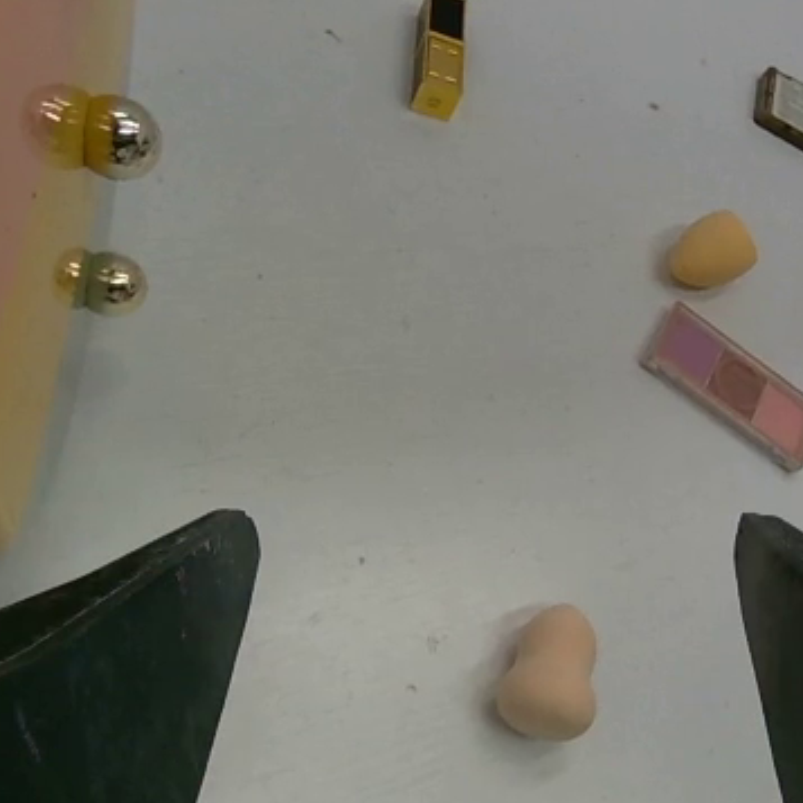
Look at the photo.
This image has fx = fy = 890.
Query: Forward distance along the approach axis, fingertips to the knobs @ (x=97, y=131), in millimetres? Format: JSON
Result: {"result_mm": 128}
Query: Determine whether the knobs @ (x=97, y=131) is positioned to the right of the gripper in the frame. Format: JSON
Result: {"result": false}
